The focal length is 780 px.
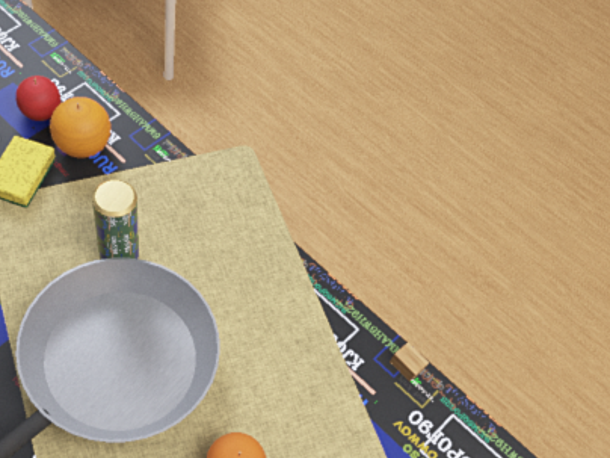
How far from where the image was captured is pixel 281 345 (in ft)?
3.243

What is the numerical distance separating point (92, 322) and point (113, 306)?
0.035 meters

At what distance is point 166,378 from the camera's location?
0.933m

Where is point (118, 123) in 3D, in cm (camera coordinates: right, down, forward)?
(-27.4, -15.5, 114.1)

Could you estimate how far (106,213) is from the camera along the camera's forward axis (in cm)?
89.8

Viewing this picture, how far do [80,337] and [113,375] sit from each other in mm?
66

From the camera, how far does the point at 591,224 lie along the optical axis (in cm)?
231.8

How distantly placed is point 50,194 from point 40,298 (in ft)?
0.625

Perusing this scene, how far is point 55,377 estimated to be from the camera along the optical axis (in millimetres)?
909

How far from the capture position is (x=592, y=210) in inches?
92.38

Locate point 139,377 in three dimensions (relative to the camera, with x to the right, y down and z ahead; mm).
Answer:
(-201, 180, 928)

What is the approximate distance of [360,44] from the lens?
257.1cm

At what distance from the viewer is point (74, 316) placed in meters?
0.957

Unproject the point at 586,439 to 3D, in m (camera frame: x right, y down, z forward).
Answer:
(0.683, 0.513, 1.947)

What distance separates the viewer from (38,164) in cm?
104.8
